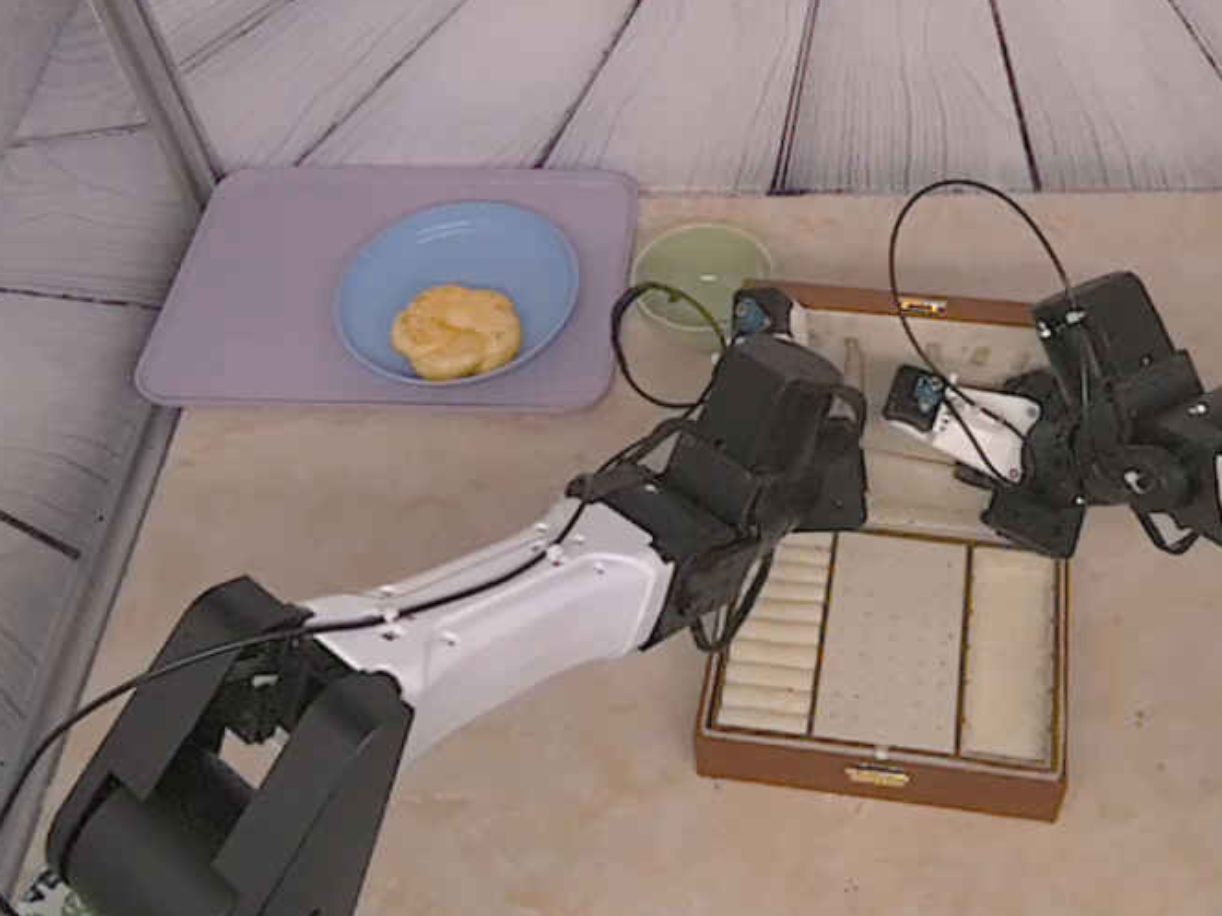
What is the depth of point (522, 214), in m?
1.197
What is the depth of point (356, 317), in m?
1.128
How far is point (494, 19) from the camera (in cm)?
113.1
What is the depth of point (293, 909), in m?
0.464
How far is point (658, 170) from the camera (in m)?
1.254
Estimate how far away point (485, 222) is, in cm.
119.1
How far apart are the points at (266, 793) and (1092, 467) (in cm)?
46.4
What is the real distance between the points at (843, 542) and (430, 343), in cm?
37.1
